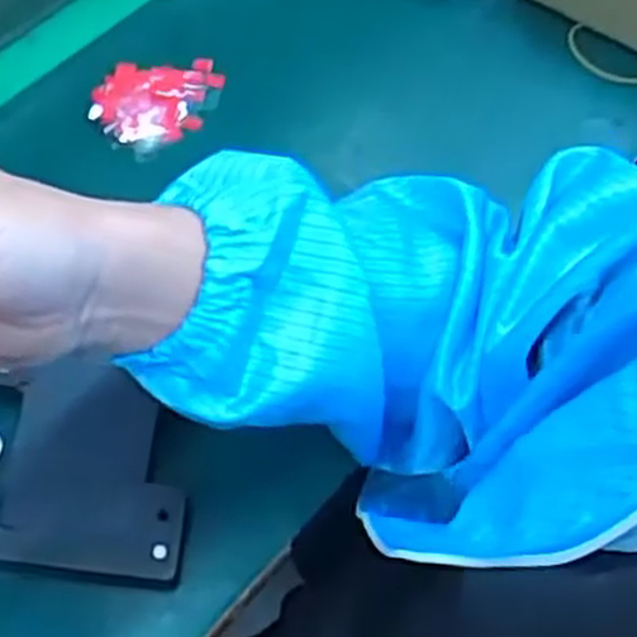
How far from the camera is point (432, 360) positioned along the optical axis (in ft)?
1.374

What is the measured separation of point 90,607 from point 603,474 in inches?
11.20

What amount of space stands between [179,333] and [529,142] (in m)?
0.368

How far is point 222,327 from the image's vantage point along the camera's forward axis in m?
0.350

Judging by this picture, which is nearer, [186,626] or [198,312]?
[198,312]

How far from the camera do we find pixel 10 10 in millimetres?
664

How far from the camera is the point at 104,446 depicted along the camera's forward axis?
19.34 inches

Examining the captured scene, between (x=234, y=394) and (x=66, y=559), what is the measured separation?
0.517ft

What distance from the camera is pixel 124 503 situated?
18.91 inches

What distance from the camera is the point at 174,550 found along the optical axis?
18.55 inches

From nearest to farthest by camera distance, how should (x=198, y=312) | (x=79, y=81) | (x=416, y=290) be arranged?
(x=198, y=312) < (x=416, y=290) < (x=79, y=81)

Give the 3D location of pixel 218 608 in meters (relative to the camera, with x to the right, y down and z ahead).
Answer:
(-0.049, 0.141, 0.488)

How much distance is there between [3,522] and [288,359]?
193 millimetres

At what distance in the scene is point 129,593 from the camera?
0.486 meters

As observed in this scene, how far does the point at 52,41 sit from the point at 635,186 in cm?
38.3

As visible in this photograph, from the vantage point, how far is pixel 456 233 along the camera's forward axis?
0.445 metres

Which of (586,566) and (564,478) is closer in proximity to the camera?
(586,566)

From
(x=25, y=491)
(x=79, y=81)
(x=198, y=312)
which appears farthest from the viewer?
(x=79, y=81)

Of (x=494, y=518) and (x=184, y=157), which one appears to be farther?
(x=184, y=157)

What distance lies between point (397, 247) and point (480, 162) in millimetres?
249

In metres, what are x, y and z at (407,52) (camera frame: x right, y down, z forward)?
(0.061, -0.183, 0.665)

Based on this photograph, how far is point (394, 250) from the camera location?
0.409 metres

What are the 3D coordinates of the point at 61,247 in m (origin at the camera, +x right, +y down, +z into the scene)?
(-0.078, -0.021, 0.290)
